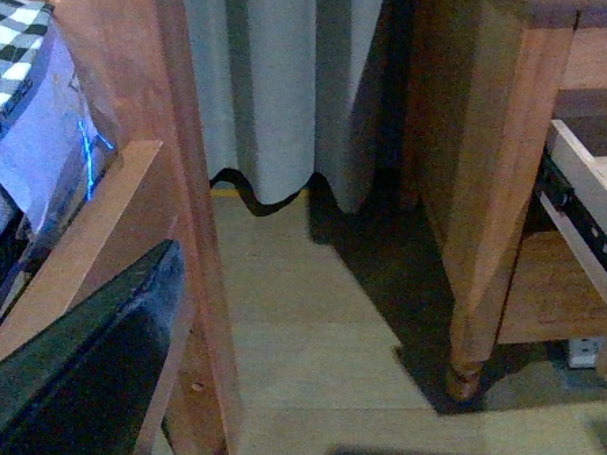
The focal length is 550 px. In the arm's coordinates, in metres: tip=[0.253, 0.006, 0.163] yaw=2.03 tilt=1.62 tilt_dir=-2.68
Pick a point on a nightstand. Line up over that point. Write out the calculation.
Nightstand: at (513, 89)
Where the gripper would land: below the image
Error right in the image: about 0.114 m
Error up in the image: about 0.292 m
Image right, in the arm's axes = (cos(yaw), sin(yaw)) = (cos(2.03), sin(2.03)) = (-0.443, 0.896)
Image up, in the arm's axes = (-sin(yaw), cos(yaw)) = (-0.896, -0.443)
Move = error right * image right + error up * image up = 0.114 * (-0.443, 0.896) + 0.292 * (-0.896, -0.443) = (-0.312, -0.027) m
Goal = tip + move = (0.253, 0.006) + (-0.312, -0.027) = (-0.059, -0.021) m
Length of the move = sqrt((-0.312)^2 + (-0.027)^2) = 0.313 m
Lined up before moving (within 0.02 m)? 0.313 >= 0.02, so no
